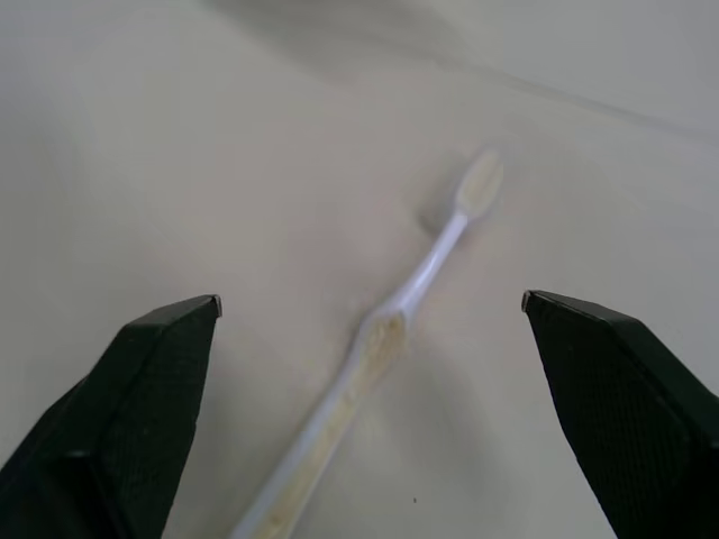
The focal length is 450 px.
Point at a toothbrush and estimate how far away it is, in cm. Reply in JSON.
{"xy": [275, 510], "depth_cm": 12.8}
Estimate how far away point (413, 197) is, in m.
0.18
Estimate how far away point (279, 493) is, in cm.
13.1
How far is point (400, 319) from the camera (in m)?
0.16
